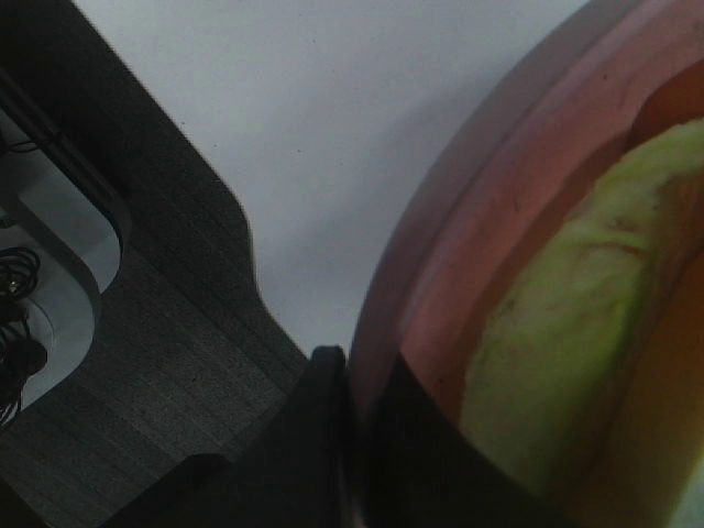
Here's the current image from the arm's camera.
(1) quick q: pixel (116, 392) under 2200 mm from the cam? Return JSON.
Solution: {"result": true}
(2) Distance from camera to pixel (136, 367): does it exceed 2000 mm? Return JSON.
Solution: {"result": false}
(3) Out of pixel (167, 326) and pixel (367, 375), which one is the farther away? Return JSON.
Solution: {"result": "pixel (167, 326)"}
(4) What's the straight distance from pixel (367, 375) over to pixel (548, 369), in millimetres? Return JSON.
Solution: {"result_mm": 47}
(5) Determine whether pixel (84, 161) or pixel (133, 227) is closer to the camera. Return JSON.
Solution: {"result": "pixel (84, 161)"}
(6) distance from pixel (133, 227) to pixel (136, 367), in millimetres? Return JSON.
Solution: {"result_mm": 299}
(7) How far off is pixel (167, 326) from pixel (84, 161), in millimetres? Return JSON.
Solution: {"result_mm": 491}
